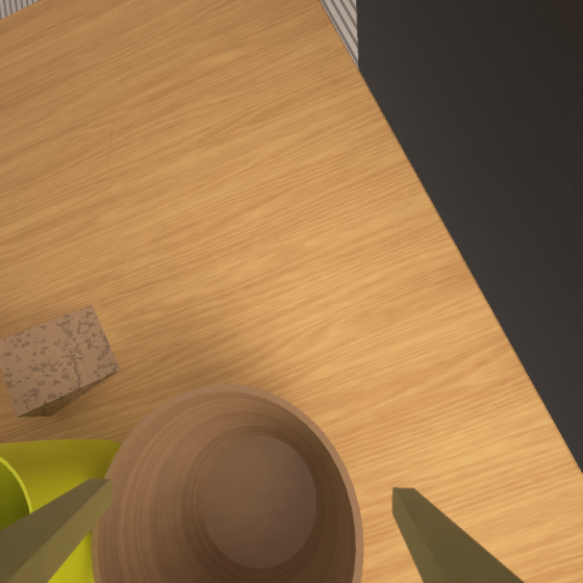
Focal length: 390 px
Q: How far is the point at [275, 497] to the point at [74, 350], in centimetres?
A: approx. 19.5 cm
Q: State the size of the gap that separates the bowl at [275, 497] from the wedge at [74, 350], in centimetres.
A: approx. 9.5 cm
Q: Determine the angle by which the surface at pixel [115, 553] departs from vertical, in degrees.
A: approx. 16 deg
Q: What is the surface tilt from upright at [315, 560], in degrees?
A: approx. 24 deg
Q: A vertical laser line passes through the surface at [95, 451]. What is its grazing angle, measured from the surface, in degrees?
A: approx. 3 deg
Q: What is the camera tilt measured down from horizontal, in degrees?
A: approx. 70 deg
